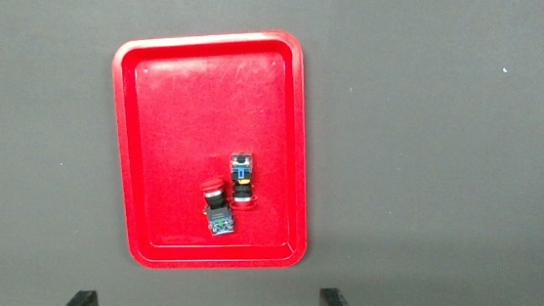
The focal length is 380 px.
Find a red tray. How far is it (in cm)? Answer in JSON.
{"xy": [199, 99], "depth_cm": 55.7}
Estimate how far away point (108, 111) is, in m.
0.571
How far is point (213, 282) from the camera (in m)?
0.598
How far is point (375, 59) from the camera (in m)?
0.525
